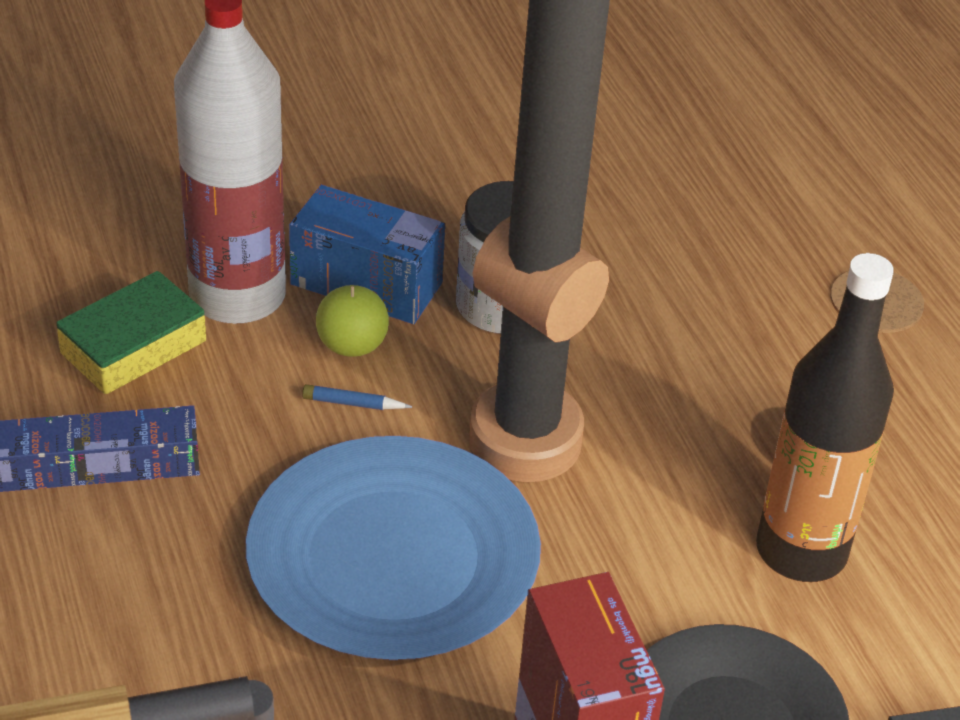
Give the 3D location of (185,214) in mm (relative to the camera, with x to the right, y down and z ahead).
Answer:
(-256, -127, 1691)

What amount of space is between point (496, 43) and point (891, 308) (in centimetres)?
54.7

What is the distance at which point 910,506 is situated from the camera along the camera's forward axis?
162.5 centimetres

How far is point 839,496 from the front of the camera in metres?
1.490

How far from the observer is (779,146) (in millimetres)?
1977

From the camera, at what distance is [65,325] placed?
1.679m

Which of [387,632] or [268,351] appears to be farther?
[268,351]

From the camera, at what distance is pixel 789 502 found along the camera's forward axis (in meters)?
1.510

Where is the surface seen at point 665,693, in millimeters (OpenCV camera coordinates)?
(140, 251, 1462)

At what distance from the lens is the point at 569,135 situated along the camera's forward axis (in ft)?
4.589

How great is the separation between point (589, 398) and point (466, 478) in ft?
0.513

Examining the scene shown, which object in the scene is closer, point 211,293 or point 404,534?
point 404,534

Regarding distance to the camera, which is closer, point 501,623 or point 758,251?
point 501,623

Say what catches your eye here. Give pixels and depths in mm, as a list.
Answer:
- box (367, 250): 1719 mm
- bottle (231, 170): 1627 mm

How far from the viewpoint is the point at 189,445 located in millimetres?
1584

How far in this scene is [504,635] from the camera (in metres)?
1.505

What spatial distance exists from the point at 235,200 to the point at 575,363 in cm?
33.3

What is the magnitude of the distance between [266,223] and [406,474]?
25.7 cm
